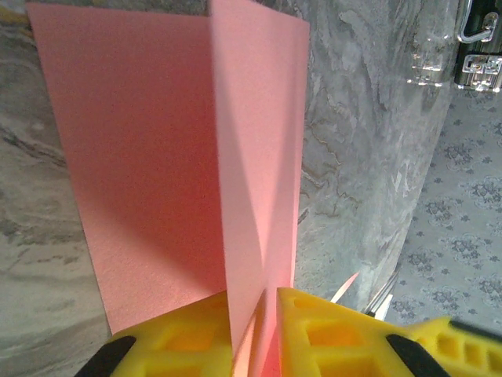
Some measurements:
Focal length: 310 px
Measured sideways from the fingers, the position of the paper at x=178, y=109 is 2.3 centimetres left.
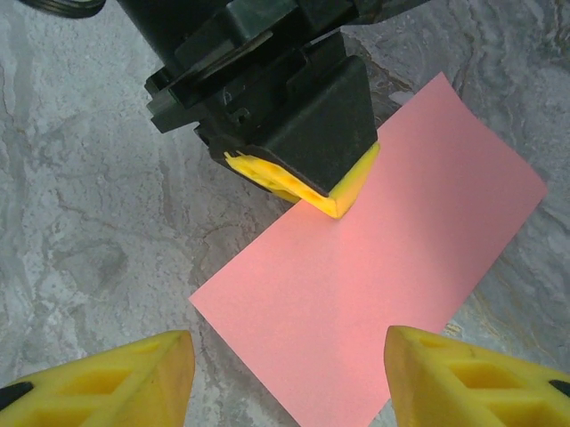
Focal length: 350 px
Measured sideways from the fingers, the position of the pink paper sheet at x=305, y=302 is 0.8 centimetres right.
